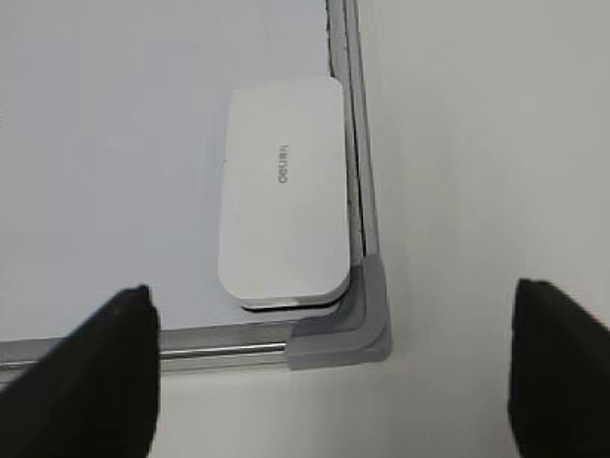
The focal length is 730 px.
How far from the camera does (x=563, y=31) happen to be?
0.423 meters

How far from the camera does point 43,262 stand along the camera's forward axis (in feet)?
1.245

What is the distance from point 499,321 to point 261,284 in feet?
0.368

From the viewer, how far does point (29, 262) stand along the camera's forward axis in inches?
14.98

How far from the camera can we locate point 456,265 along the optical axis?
357 millimetres

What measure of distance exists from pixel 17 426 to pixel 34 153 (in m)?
0.361

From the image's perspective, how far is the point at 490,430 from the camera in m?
0.318

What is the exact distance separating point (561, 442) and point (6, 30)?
459 millimetres

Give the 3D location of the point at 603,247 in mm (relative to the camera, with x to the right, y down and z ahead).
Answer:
(145, 9, 353)

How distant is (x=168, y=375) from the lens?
0.346m

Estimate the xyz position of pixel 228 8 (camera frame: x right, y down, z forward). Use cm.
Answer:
(-4.8, -14.0, 45.6)

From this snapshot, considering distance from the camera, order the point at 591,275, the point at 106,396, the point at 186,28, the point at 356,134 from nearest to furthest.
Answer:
the point at 106,396, the point at 591,275, the point at 356,134, the point at 186,28

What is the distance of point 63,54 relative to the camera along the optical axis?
0.453 meters

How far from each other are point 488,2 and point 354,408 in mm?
263

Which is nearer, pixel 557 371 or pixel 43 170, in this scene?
pixel 557 371

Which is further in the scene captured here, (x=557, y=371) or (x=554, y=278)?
(x=554, y=278)

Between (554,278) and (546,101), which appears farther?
(546,101)

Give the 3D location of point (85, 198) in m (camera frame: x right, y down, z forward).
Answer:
(-0.117, -0.017, 0.396)

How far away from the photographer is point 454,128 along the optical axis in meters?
0.397

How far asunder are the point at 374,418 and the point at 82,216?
184 mm

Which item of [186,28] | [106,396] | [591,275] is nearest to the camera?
[106,396]

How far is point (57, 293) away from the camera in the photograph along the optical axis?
0.369 m

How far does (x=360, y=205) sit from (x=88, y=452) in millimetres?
288
